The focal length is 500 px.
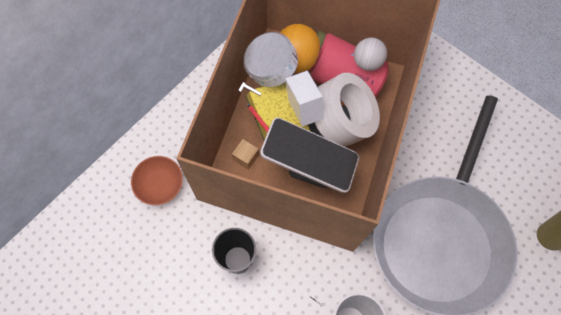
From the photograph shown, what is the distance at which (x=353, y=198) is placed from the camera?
93.1cm

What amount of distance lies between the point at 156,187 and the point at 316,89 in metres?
0.36

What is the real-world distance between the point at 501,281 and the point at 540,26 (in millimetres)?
1610

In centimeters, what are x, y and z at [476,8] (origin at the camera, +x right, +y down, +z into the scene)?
(80.7, -61.4, 213.9)

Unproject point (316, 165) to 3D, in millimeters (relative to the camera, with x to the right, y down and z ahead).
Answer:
(55, 13, 787)

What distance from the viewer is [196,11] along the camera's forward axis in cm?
135.9

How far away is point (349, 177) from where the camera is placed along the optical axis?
0.80 m

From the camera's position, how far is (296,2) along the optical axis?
953 mm

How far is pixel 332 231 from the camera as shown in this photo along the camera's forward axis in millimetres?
809

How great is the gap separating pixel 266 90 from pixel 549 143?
556mm

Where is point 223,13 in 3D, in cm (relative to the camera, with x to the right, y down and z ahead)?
(-16.8, -42.3, 148.2)

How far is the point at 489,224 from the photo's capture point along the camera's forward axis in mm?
905

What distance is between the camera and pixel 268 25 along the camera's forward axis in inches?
41.24

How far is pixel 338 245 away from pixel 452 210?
22.0cm

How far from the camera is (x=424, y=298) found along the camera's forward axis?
870mm

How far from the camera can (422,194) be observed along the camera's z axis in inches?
36.50
